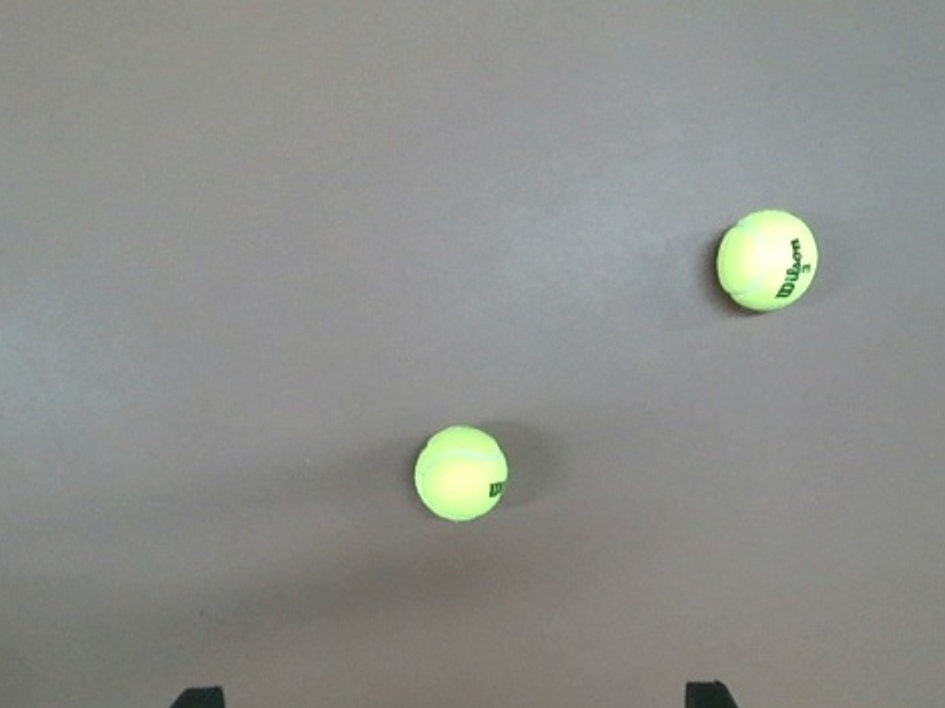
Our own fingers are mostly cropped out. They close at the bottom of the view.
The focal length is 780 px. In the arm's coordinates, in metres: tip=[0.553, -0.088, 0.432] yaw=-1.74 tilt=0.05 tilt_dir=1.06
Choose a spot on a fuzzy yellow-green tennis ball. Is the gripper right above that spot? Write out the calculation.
Fuzzy yellow-green tennis ball: pixel (769, 257)
Where the gripper would land: (514, 436)
Gap right in the picture ≈ 0.177 m
Gap up in the picture ≈ 0.129 m
Picture right, in the arm's axes = (cos(yaw), sin(yaw)) = (cos(-1.74), sin(-1.74)) = (-0.168, -0.986)
Picture up, in the arm's axes = (-sin(yaw), cos(yaw)) = (0.986, -0.168)
Move = gap right × picture right + gap up × picture up = 0.177 × (-0.168, -0.986) + 0.129 × (0.986, -0.168) = (0.097, -0.196) m
Goal = tip + move = (0.553, -0.088) + (0.097, -0.196) = (0.650, -0.284) m
Length of the move = √(0.097² + (-0.196)²) = 0.219 m
Lined up (within 0.02 m)? 0.219 ≥ 0.02, so no
